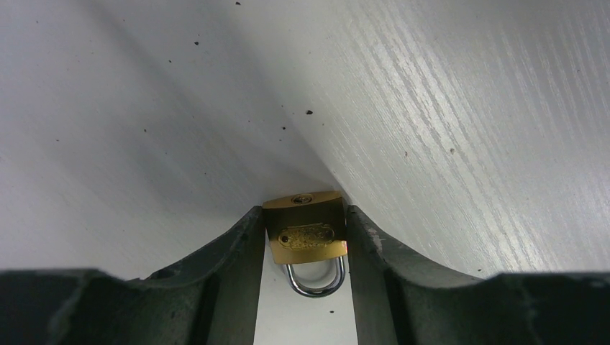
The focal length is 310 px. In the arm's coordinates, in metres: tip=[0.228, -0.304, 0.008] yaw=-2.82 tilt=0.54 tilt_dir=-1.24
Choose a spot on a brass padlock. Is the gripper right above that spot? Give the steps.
Brass padlock: at (305, 237)
Where the gripper would land: (305, 212)
Offset right in the image ≈ 0.000 m
Offset up in the image ≈ -0.006 m
Image right, in the arm's axes = (cos(yaw), sin(yaw)) = (cos(-2.82), sin(-2.82)) = (-0.949, -0.316)
Image up, in the arm's axes = (-sin(yaw), cos(yaw)) = (0.316, -0.949)
Move = offset right × image right + offset up × image up = 0.000 × (-0.949, -0.316) + (-0.006) × (0.316, -0.949) = (-0.002, 0.006) m
Goal = tip + move = (0.228, -0.304) + (-0.002, 0.006) = (0.226, -0.298) m
Distance to move = √((-0.002)² + 0.006²) = 0.006 m
Lined up (within 0.02 m)? 0.006 < 0.02, so yes
